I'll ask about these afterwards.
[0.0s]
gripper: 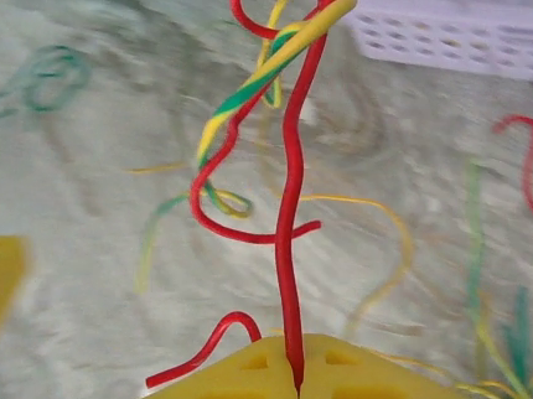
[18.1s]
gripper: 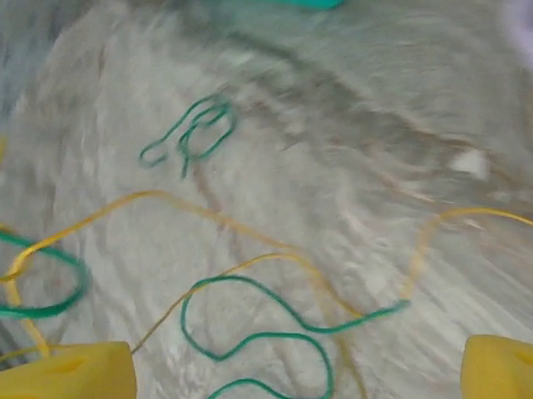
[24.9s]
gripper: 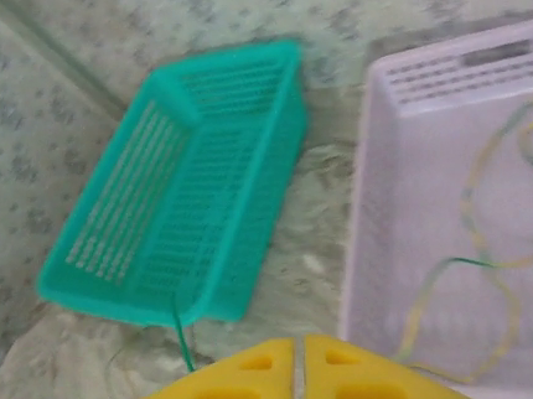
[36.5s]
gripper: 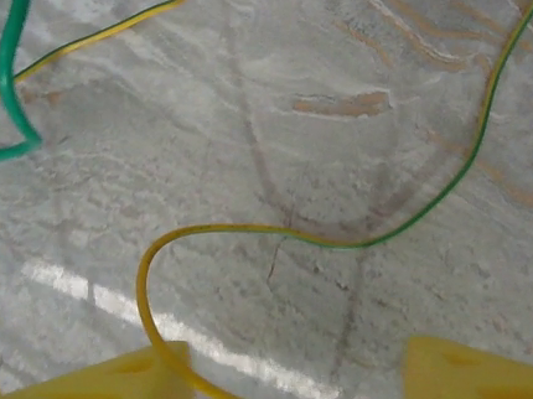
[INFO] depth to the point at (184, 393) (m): 0.092
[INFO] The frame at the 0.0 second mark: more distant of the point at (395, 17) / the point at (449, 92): point at (449, 92)
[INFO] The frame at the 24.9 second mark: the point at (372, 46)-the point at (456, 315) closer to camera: point at (456, 315)
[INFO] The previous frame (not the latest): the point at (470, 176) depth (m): 0.471
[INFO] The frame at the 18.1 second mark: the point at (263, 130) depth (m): 0.375
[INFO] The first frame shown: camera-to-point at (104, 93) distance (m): 0.378
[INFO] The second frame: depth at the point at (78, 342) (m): 0.409
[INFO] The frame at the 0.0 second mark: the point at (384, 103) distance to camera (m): 0.297
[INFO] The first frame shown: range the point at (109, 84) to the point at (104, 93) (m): 0.008
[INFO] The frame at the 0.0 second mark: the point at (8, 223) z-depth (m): 0.382
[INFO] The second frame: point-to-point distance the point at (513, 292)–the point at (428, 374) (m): 0.063
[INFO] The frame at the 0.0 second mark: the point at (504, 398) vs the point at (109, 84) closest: point at (504, 398)
